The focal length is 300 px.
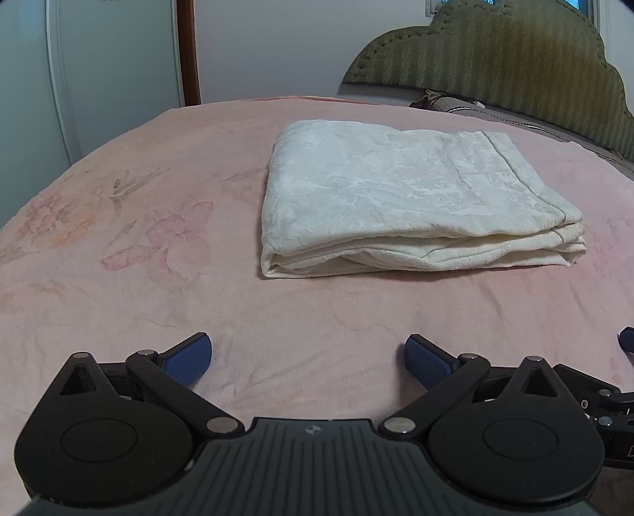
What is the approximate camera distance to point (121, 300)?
159mm

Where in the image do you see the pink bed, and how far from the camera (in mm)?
[154,319], 151 mm

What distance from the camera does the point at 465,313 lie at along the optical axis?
0.533 ft

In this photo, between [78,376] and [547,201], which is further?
[547,201]

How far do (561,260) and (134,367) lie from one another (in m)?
0.296

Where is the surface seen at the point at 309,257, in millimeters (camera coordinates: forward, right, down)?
(173, -4, 0)

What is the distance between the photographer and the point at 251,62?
1.196 meters

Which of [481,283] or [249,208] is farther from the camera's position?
[249,208]

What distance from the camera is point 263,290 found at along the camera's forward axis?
0.172 m

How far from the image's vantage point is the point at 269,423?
0.062 meters

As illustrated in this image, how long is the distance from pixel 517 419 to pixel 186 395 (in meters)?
0.086

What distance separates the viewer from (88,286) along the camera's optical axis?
0.165 metres

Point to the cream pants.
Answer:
[413,205]

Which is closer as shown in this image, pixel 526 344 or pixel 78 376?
pixel 78 376

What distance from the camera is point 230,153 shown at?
0.343 m

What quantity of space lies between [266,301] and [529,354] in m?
0.159

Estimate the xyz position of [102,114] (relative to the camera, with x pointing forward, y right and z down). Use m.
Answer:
(0.734, -0.704, -0.484)

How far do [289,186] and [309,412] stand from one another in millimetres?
146

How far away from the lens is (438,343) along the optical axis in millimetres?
147
